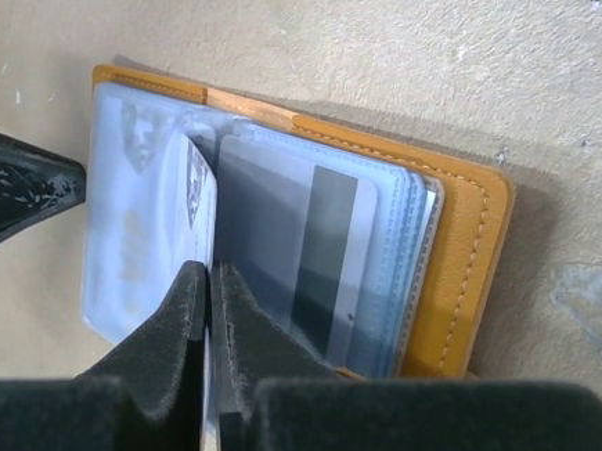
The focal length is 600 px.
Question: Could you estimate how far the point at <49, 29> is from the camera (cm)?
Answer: 24.8 centimetres

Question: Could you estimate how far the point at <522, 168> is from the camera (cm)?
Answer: 12.4 centimetres

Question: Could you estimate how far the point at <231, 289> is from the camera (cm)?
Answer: 11.7 centimetres

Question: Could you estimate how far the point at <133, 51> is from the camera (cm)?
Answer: 20.6 centimetres

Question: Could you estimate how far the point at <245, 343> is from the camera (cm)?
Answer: 9.1 centimetres

